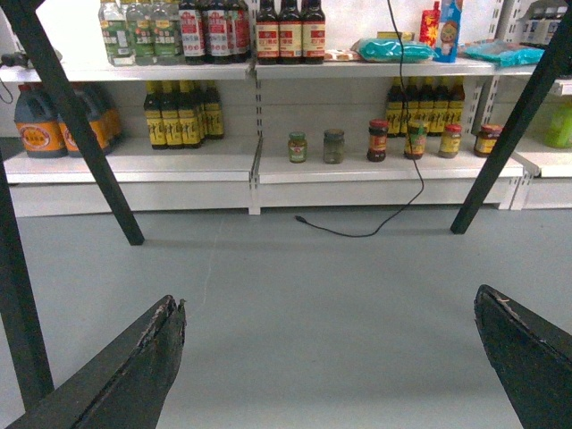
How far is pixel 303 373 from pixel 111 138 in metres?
1.13

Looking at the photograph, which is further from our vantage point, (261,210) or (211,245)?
(261,210)

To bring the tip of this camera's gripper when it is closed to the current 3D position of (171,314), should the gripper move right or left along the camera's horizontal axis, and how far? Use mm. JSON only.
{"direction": "left", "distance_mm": 41}

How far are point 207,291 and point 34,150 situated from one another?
0.89m

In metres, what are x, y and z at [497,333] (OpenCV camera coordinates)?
(0.052, 0.029, 0.091)

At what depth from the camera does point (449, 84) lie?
1.42 m

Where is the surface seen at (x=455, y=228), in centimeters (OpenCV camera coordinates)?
(53.5, 2.6, 117.7)

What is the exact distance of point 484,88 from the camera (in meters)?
1.45

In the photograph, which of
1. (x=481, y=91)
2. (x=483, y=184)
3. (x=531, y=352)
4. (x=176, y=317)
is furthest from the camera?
(x=481, y=91)

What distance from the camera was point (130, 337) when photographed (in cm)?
8.0

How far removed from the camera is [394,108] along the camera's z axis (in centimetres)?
141.7

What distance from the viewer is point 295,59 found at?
1106mm

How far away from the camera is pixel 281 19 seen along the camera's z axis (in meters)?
1.04

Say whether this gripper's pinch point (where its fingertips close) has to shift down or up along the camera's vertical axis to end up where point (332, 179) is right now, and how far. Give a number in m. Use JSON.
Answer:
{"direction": "up", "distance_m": 0.160}

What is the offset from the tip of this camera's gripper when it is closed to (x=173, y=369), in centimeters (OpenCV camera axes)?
(-4.3, 2.0, 0.3)

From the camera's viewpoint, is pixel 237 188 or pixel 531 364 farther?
pixel 237 188

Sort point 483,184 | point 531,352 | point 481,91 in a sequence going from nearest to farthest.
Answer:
point 531,352 → point 483,184 → point 481,91

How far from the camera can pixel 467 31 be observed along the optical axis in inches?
53.22

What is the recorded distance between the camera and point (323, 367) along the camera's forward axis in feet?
2.45

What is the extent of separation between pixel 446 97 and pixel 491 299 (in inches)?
59.71

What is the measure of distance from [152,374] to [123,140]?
61.08 inches

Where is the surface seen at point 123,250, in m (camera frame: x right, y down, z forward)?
(-0.516, 0.093, 1.098)

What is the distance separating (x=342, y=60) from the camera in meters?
1.16

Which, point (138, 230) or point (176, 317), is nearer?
point (176, 317)

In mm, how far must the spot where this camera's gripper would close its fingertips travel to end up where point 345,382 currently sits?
695

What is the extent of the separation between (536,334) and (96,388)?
0.09 m

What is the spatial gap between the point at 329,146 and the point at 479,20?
77.1 centimetres
